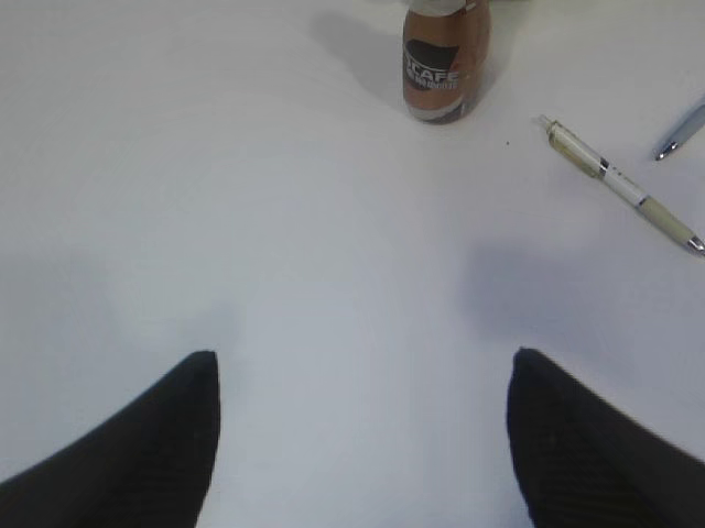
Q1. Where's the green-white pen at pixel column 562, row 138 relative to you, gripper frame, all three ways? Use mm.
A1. right 149 / up 3 / forward 303

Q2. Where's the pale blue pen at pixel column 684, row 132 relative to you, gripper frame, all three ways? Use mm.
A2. right 234 / up 8 / forward 297

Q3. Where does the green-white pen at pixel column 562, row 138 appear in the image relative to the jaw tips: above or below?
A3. above

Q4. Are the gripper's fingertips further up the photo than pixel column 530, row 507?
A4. yes

